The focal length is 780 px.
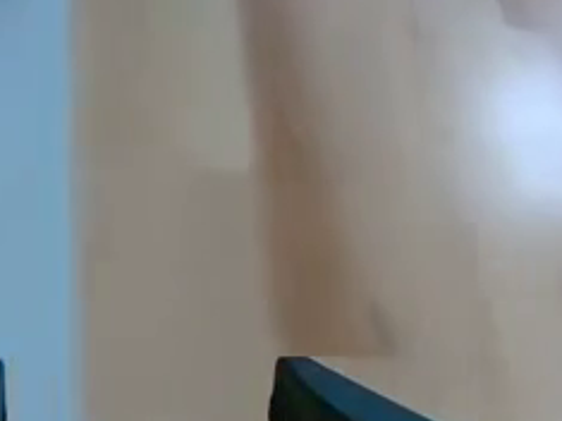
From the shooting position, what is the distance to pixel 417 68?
36.9cm

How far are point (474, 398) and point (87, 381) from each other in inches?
5.57

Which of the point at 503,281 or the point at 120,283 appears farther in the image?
the point at 503,281

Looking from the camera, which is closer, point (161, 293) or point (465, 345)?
point (161, 293)

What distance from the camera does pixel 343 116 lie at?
1.104 feet

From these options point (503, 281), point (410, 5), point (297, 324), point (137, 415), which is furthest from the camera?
point (410, 5)

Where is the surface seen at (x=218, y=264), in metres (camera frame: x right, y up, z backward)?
(-0.022, -0.019, -0.277)

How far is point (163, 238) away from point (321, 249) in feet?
0.20

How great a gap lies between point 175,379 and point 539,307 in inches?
6.09

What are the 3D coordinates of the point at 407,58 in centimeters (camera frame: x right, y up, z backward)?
(5.3, 6.6, -37.0)

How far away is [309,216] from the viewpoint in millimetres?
304

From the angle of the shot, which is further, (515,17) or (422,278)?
(515,17)

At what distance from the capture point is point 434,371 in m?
0.29

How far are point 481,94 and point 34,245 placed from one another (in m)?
0.22

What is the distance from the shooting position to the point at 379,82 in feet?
1.16

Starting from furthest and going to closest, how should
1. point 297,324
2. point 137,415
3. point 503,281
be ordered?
point 503,281 > point 297,324 > point 137,415

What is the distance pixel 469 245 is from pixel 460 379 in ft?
0.19

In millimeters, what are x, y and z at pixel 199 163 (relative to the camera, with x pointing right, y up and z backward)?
(-31, 17, -295)

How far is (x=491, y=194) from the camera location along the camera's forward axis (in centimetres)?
34.9

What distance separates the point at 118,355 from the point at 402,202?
0.449 ft

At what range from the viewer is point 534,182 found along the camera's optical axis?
36.4 cm

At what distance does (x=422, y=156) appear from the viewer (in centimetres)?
34.4

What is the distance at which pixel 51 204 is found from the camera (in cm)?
26.0
